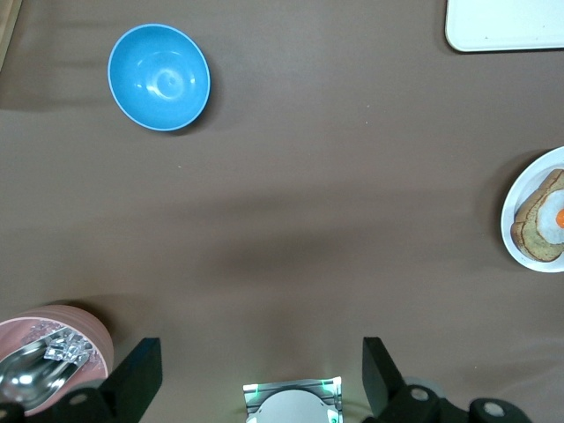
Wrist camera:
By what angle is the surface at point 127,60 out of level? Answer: roughly 49°
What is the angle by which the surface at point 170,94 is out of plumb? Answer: roughly 87°
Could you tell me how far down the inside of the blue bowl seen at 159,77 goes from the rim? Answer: roughly 38 mm
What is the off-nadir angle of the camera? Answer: roughly 16°
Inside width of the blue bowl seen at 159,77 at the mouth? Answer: roughly 127 mm
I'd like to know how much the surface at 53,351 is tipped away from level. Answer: roughly 20°
